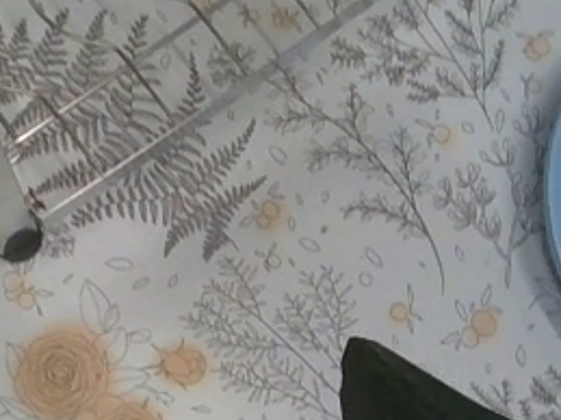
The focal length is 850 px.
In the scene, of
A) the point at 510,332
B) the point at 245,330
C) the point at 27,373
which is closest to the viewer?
the point at 27,373

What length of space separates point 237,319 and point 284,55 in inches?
5.08

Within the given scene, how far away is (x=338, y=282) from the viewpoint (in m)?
0.414

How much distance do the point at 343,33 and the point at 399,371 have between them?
1.049ft

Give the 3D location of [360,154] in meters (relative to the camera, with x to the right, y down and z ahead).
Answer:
(0.037, -0.026, 0.424)

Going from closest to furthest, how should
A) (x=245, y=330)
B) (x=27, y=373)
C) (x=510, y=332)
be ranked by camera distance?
(x=27, y=373) < (x=245, y=330) < (x=510, y=332)

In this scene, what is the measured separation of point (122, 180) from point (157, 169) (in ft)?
0.056

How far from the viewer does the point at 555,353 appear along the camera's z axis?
0.436 meters

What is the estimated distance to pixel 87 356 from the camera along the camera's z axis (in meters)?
0.380

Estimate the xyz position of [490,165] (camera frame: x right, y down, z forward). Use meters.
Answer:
(0.100, -0.021, 0.439)

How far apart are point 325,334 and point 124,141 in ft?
0.431

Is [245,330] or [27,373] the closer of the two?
[27,373]

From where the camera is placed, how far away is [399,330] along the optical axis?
1.372ft

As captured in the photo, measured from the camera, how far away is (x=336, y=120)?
42.3 cm

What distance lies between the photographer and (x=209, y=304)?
1.302 feet

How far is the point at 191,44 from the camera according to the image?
0.410 metres

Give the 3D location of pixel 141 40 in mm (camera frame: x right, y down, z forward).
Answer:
(-66, -81, 404)

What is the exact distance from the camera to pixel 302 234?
1.351ft

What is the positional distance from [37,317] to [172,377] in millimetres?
68

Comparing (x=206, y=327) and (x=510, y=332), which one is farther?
(x=510, y=332)

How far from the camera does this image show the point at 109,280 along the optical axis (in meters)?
0.386

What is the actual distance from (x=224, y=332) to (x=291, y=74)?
0.419ft

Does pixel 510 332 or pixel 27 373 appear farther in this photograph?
pixel 510 332
